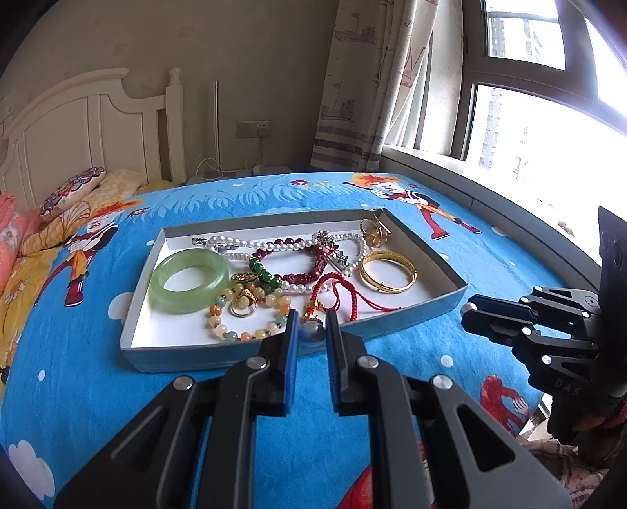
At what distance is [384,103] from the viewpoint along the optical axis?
61.9 centimetres

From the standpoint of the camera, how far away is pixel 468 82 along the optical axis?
2.174ft

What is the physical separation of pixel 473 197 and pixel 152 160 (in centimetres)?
126.7

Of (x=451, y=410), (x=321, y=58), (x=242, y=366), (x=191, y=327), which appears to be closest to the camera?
(x=451, y=410)

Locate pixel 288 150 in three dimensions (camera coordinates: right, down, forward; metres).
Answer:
(-0.129, -0.558, 1.162)

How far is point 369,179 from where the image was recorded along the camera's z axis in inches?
22.05

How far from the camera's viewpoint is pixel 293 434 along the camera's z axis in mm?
117

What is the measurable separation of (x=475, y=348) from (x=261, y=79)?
4.095 ft

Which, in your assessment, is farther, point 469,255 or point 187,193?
point 187,193

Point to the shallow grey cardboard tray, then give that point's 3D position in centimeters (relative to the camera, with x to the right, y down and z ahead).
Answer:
[220,354], at (-5.9, 6.2, 13.7)

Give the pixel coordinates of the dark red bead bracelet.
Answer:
[307,277]

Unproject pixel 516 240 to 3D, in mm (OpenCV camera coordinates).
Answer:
(423, -37, 371)

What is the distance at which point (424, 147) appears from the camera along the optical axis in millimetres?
836

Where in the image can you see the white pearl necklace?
(290, 246)

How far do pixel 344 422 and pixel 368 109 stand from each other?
0.944m

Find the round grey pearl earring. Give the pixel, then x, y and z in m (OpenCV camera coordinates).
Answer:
[312,332], at (0.000, 0.038, 0.119)

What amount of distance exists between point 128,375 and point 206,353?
0.259ft

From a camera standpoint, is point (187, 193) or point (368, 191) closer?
point (187, 193)

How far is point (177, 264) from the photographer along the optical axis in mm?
222

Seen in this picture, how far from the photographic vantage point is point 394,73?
0.545 metres

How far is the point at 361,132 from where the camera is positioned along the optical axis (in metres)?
0.836
